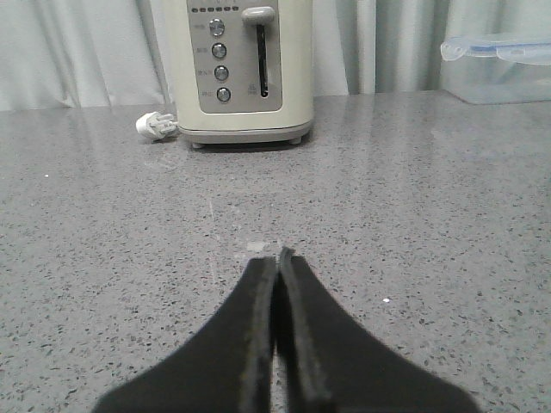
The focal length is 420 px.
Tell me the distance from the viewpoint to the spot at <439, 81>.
0.676 m.
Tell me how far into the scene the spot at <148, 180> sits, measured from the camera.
0.395 m.
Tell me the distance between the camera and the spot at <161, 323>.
0.219 m.
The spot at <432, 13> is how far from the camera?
0.655 m.
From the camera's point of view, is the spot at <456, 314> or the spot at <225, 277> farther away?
The spot at <225, 277>.
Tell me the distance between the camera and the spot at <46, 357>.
0.202 m.
